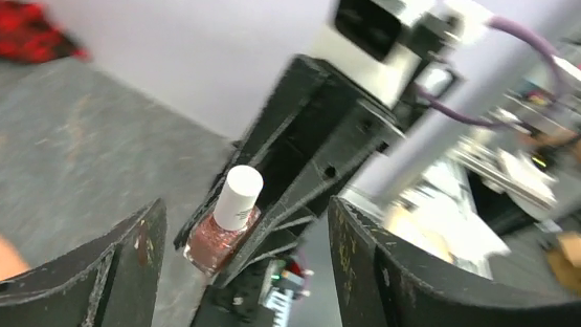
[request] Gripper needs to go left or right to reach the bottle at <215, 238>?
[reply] Left, no doubt.
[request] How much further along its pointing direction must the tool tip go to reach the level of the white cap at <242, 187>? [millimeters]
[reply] About 16 millimeters.
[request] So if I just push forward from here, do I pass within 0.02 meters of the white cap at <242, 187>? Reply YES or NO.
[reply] YES
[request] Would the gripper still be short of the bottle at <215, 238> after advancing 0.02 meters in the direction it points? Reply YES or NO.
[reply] NO
